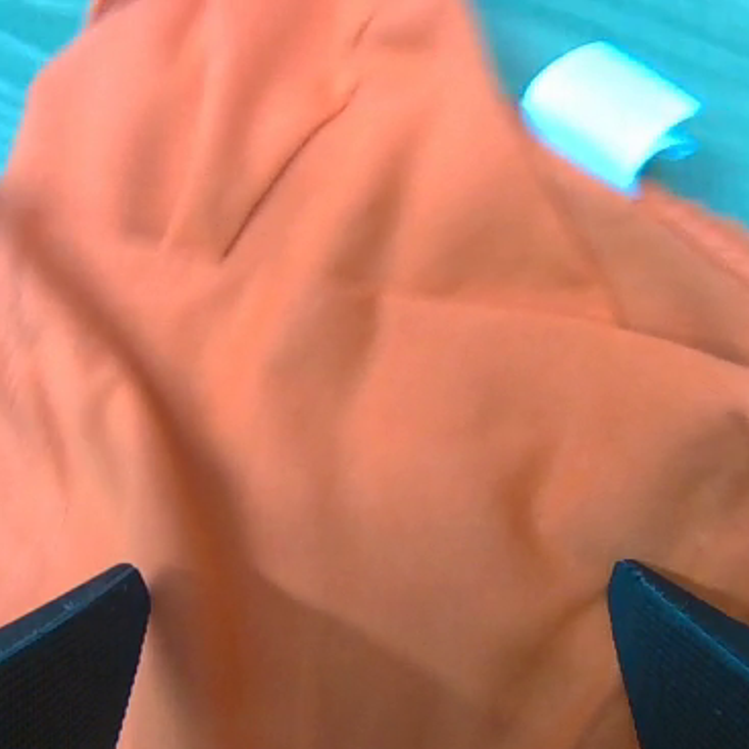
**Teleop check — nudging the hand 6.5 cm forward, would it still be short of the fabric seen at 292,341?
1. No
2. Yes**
1. No

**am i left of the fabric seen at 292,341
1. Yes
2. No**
2. No

